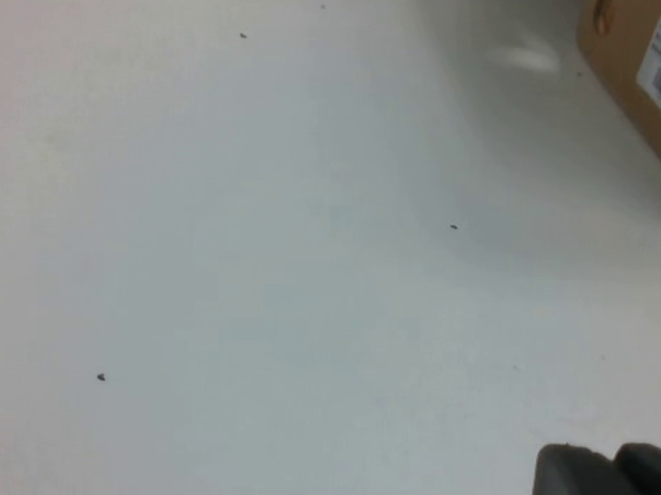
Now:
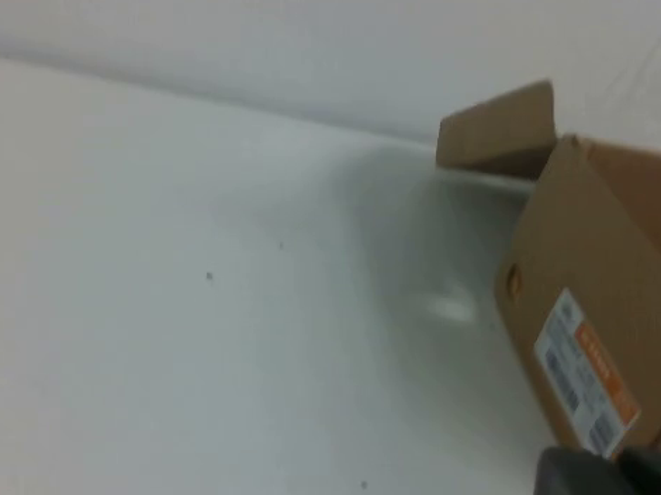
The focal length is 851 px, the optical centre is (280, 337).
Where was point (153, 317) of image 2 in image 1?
[181, 77]
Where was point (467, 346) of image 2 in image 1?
[553, 92]
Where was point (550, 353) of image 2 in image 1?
[660, 74]
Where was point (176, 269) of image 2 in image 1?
[201, 33]
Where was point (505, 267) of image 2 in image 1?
[589, 6]
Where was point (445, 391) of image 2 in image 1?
[534, 134]
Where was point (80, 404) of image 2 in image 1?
[104, 159]
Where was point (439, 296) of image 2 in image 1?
[512, 48]
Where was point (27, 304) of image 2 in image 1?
[31, 69]
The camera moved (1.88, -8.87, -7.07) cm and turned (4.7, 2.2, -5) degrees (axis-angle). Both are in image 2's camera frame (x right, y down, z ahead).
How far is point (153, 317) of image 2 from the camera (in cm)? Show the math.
In image 1: (181, 77)
Lens distortion: small
With the camera's turn undone = (181, 77) rotated by (-4.7, -2.2, 5) degrees = (170, 142)
Parallax in y = 142 − 317 = -175 px
Pixels from centre = 142 − 337 = -195 px
Depth = (focal length × move down − pixels from centre × move ahead) / parallax = (851 × (-8.87) − (-195) × (-7.07)) / (-175) = (-7548.37 − 1378.65) / (-175) = -8927.02 / (-175) = 51.0 cm
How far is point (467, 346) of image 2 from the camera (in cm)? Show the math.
In image 1: (553, 92)
Lens distortion: small
With the camera's turn undone = (553, 92) rotated by (-4.7, -2.2, 5) degrees = (529, 191)
Parallax in y = 191 − 346 = -155 px
Pixels from centre = 191 − 337 = -146 px
Depth = (focal length × move down − pixels from centre × move ahead) / parallax = (851 × (-8.87) − (-146) × (-7.07)) / (-155) = (-7548.37 − 1032.22) / (-155) = -8580.59 / (-155) = 55.4 cm
